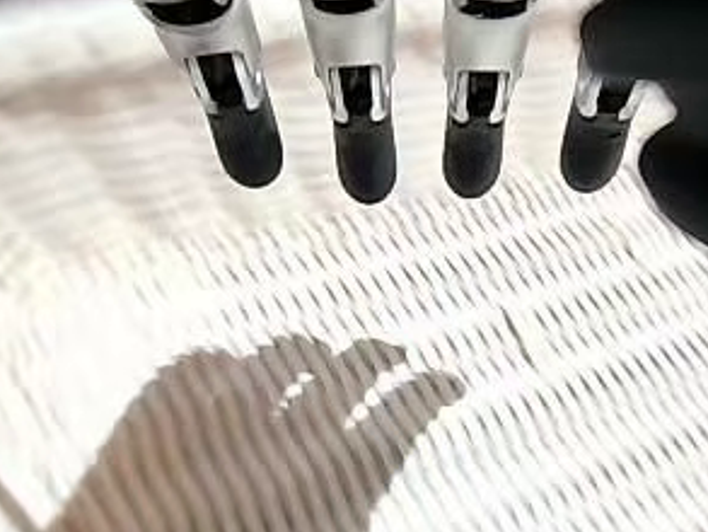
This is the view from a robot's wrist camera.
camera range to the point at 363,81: 157 millimetres.
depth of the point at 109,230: 247 millimetres.
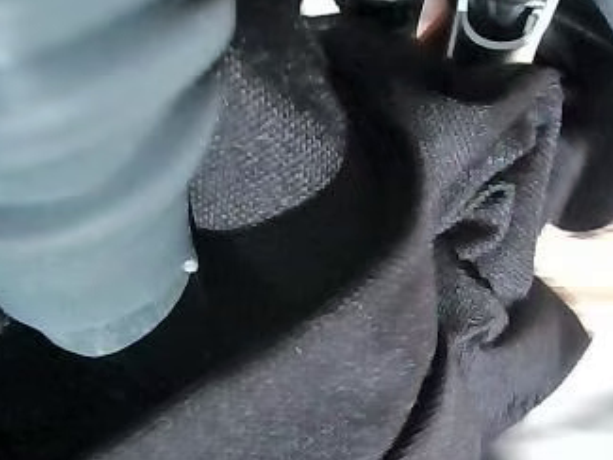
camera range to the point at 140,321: 72 millimetres.
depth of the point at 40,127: 46 millimetres.
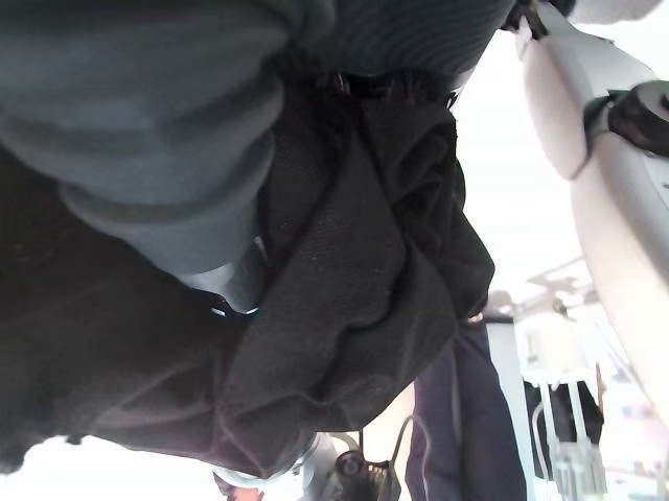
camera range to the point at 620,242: 73 millimetres.
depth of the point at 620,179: 72 millimetres.
